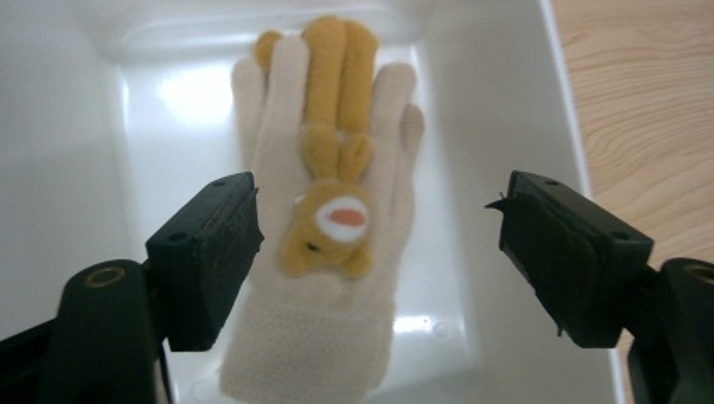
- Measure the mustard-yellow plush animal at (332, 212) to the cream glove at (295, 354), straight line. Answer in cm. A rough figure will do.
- The direct distance between the mustard-yellow plush animal at (332, 212) and the cream glove at (295, 354) works out to 7 cm.
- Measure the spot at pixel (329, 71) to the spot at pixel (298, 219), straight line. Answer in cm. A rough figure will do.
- The direct distance between the spot at pixel (329, 71) and the spot at pixel (298, 219) works out to 7 cm.
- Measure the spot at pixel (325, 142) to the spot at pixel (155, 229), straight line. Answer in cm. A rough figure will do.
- The direct distance between the spot at pixel (325, 142) and the spot at pixel (155, 229) works out to 10 cm.
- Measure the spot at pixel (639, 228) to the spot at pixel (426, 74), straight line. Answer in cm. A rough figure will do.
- The direct distance between the spot at pixel (639, 228) and the spot at pixel (426, 74) works out to 18 cm.
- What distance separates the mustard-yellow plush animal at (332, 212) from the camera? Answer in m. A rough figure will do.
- The camera is separated from the mustard-yellow plush animal at (332, 212) by 0.16 m.
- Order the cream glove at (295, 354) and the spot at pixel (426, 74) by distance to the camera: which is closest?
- Looking at the cream glove at (295, 354) and the spot at pixel (426, 74), the camera sits closer to the cream glove at (295, 354).
